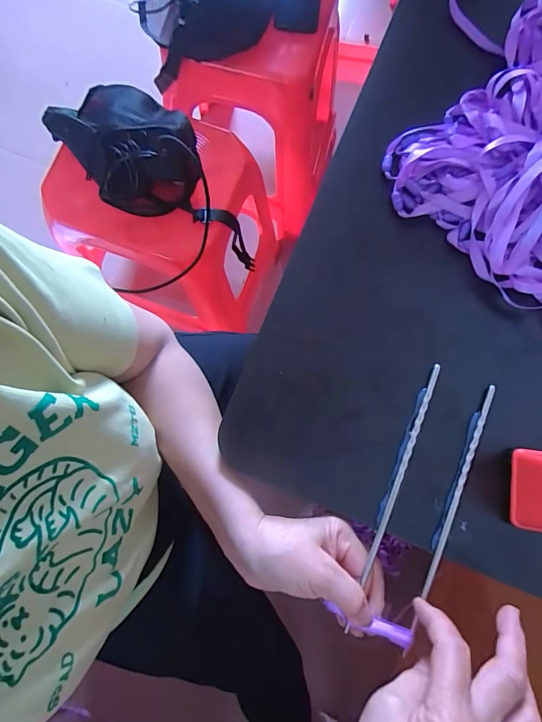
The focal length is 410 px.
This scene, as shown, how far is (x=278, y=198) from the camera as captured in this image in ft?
3.543

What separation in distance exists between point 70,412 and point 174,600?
1.400ft

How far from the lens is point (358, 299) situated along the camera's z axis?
1.168ft

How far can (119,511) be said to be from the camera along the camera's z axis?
0.998 ft

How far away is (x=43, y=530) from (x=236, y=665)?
20.42 inches

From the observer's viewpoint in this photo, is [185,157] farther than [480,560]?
Yes

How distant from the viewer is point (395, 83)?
0.432 m

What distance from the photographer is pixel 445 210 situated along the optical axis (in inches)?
14.34

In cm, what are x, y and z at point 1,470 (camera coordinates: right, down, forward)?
(-14.3, 5.8, 21.7)

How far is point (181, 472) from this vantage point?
0.364 metres

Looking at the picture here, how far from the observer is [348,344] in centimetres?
35.1

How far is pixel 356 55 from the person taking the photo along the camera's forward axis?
112.2 cm

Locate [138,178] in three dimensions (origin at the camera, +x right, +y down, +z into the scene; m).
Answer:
(-0.211, -0.292, 0.653)

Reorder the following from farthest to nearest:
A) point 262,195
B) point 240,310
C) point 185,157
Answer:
point 240,310
point 262,195
point 185,157

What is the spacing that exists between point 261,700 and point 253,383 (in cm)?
61.3

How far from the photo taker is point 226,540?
0.324 meters

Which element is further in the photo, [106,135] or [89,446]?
[106,135]

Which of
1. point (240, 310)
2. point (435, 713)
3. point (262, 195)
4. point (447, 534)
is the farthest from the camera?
point (240, 310)

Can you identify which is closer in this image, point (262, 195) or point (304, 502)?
point (304, 502)

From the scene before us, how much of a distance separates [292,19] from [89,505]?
0.929m

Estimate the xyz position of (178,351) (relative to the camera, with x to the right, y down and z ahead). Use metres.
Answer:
(-0.090, -0.009, 0.396)

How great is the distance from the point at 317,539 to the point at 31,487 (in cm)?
20.0

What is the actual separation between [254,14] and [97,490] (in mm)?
911
